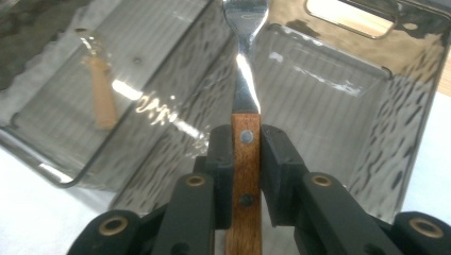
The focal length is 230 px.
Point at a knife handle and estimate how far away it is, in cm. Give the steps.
Pixel: (105, 112)
Endpoints: (98, 57), (107, 128)
Size in the image = sqrt((107 - 98)^2 + (128 - 57)^2) = 72 px
True size: about 7.9 cm
Depth = focal length * true size / size in the image = 230 * 7.9 / 72 = 25.2 cm
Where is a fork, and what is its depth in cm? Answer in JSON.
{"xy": [245, 12], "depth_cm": 9.5}
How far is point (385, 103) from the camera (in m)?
0.228
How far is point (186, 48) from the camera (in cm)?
19.6
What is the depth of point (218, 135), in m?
0.091
